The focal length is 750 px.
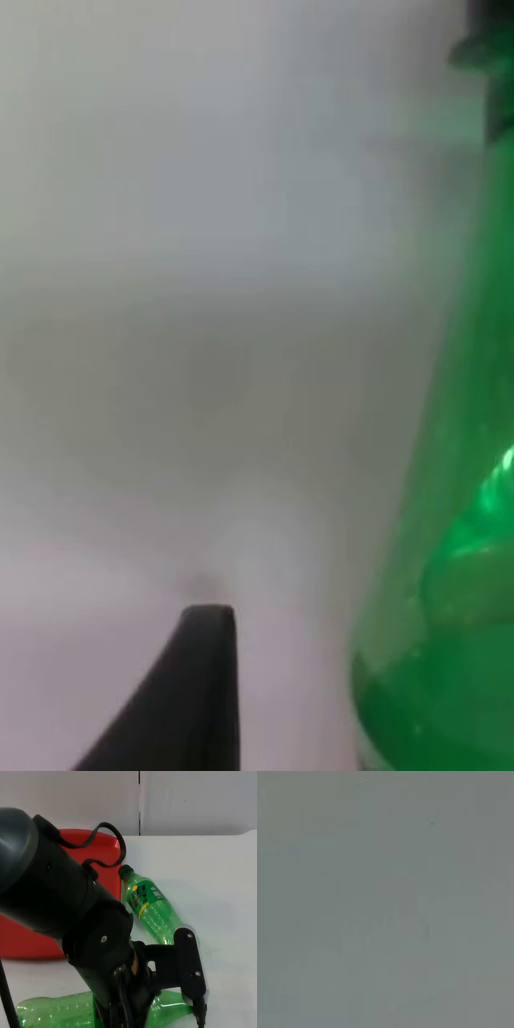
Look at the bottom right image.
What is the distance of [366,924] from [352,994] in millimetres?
61

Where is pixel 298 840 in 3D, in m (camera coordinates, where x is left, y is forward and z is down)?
(0.067, 0.581, -0.045)

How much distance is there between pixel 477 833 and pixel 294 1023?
22.4 cm

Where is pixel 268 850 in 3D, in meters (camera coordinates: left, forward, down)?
(0.089, 0.572, -0.037)

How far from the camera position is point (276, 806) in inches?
23.94

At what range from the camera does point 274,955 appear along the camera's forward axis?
50.0 centimetres

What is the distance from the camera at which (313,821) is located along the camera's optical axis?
59.8 centimetres

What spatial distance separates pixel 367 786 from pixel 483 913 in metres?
0.163

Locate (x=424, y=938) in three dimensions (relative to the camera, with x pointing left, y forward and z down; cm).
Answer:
(-2.7, 51.7, 2.7)

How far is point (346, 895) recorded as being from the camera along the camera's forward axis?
543 millimetres

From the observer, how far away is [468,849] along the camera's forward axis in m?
0.581

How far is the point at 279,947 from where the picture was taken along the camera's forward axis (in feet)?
1.660

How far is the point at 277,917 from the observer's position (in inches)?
20.66

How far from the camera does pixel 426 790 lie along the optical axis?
630 mm

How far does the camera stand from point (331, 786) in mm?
628

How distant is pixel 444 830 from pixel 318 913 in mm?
131

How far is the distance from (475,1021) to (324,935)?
11.9 centimetres
